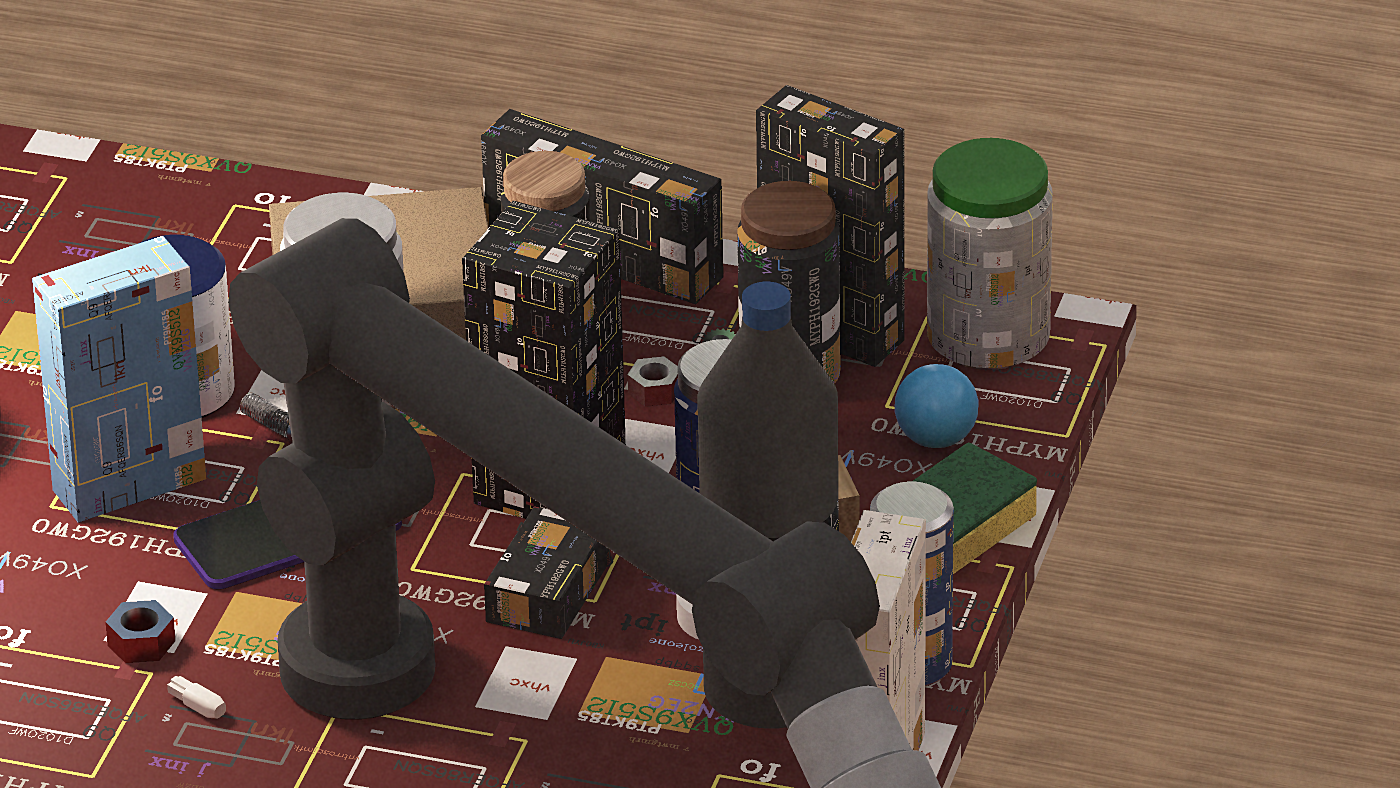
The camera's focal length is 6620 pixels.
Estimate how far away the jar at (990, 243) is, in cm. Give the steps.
Real size ≈ 15.9 cm
Endpoints: (990, 138), (990, 369)
Size in the image = 369 - 138 = 231 px
Depth = focal length * real size / size in the image = 6620 * 15.9 / 231 = 455.7 cm
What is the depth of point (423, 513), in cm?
442.7
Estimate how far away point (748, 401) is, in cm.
410.0
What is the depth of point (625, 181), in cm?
458.3
